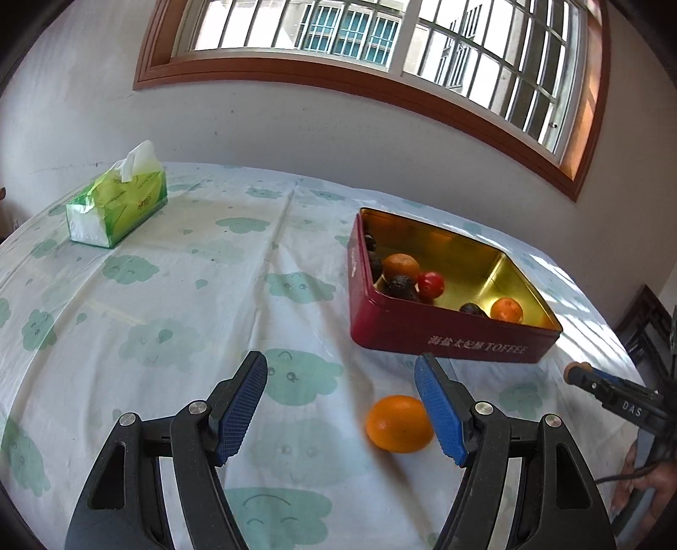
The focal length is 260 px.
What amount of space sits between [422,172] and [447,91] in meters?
0.30

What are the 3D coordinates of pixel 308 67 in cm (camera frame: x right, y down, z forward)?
(-7.7, -53.1, 46.3)

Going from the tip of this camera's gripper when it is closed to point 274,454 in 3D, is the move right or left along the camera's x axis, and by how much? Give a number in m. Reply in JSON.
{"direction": "left", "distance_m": 0.036}

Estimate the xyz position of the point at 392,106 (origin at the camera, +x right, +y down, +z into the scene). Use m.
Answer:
(0.131, -0.453, 0.534)

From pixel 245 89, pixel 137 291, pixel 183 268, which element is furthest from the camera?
pixel 245 89

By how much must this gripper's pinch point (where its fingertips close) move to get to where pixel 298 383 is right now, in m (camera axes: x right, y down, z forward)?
(-0.027, 0.029, 0.030)

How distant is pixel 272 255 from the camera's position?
268 millimetres

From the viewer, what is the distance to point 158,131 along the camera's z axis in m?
0.52

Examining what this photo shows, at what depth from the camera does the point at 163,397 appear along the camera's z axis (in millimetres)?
122

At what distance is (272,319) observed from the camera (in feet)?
0.65

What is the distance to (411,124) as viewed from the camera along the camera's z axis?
0.56m

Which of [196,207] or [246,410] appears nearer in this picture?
[246,410]

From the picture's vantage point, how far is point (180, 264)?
220mm

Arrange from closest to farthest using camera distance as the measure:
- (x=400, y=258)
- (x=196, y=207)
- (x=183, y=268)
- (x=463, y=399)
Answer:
(x=463, y=399) < (x=183, y=268) < (x=400, y=258) < (x=196, y=207)

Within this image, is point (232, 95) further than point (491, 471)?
Yes

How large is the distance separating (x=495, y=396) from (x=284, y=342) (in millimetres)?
184

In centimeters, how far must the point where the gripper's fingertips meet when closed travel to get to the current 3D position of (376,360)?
7.1

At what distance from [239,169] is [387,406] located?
0.52 meters

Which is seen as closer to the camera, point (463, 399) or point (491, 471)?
point (491, 471)

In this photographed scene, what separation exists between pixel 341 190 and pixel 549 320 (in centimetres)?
43.4

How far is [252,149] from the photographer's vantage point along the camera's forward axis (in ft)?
1.93

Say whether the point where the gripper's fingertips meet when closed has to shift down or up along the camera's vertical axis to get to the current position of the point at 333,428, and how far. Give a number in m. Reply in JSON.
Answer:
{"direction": "down", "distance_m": 0.051}

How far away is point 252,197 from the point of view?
383 mm

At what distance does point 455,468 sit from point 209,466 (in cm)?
15.3

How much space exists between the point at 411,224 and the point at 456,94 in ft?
2.03

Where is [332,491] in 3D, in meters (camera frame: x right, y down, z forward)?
(-0.004, 0.111, 0.108)

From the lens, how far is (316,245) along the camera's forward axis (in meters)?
0.31
